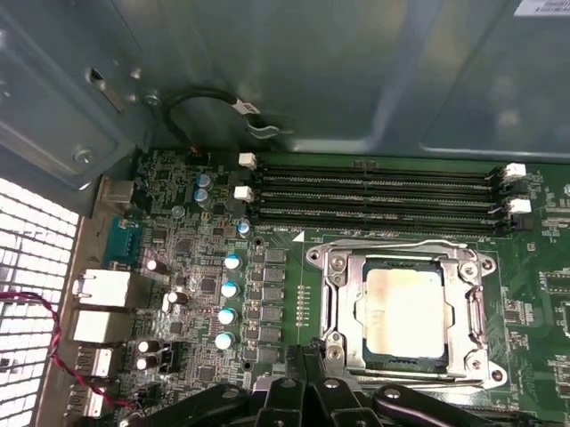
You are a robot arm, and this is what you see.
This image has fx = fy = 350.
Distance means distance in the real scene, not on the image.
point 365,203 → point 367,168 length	2.2 centimeters
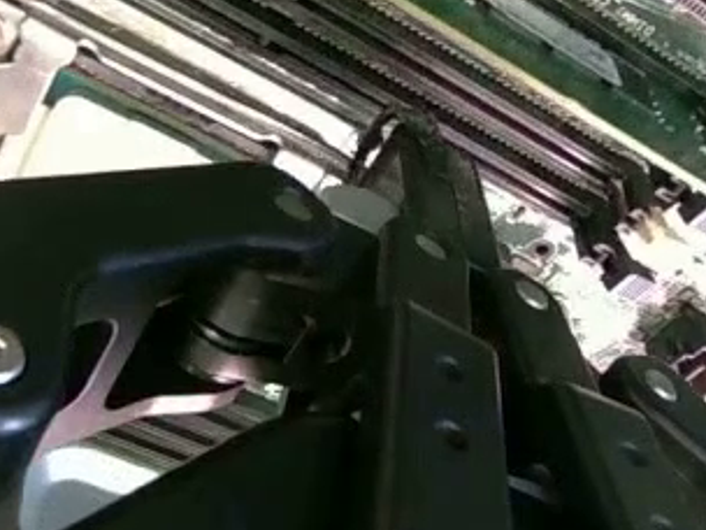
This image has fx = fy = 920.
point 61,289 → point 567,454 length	5.2 centimeters
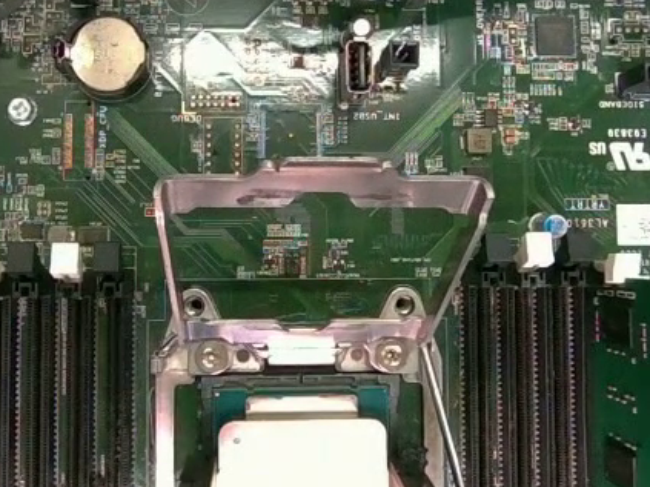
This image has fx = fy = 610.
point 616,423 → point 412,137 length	8.8 centimeters
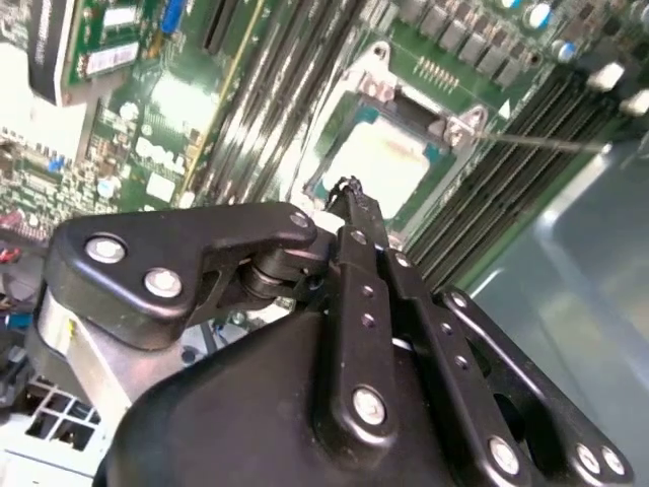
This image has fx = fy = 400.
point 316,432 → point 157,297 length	3.4 centimeters
